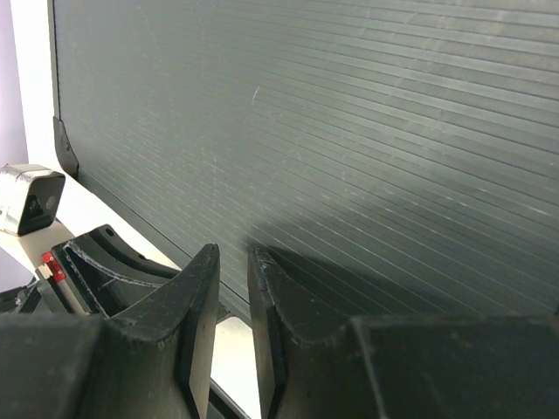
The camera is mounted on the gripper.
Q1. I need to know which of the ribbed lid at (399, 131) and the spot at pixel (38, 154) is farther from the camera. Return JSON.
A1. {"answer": "spot at pixel (38, 154)"}

